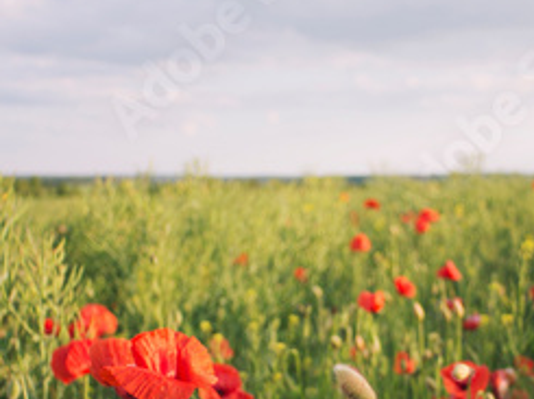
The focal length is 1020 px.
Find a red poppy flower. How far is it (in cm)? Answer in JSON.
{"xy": [153, 367], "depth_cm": 56.9}
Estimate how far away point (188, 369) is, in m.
0.569
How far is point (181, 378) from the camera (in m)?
0.574
